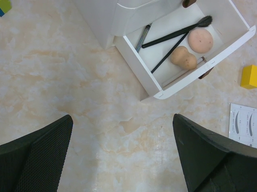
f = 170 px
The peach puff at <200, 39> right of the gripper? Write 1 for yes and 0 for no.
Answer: 1
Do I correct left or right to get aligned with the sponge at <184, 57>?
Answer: right
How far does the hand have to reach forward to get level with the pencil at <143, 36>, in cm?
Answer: 25.0 cm
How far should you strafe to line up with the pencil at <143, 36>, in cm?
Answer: 4.4 cm to the right
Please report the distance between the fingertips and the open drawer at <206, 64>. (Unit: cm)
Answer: 23.8 cm
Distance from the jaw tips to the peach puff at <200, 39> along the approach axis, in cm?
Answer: 25.9 cm
